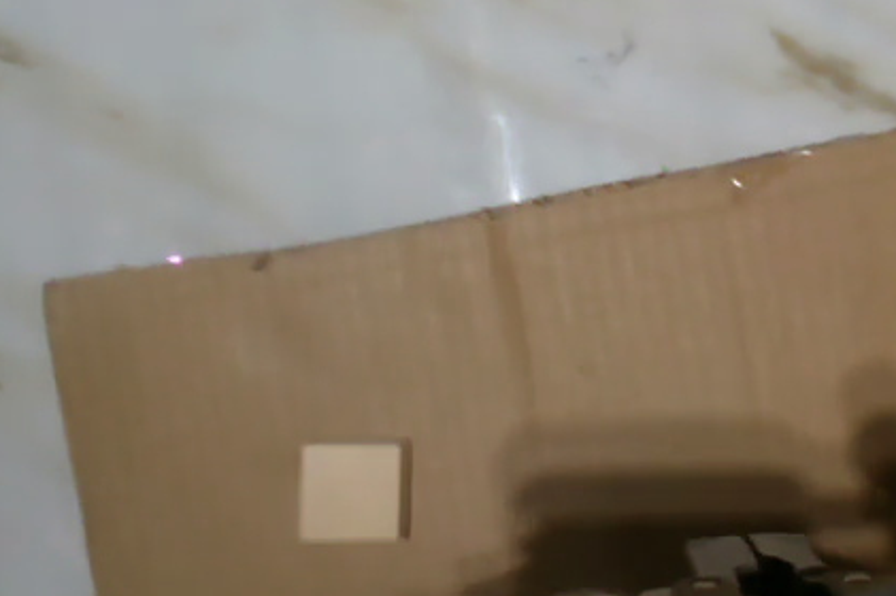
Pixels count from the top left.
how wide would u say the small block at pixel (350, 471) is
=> about 0.034 m
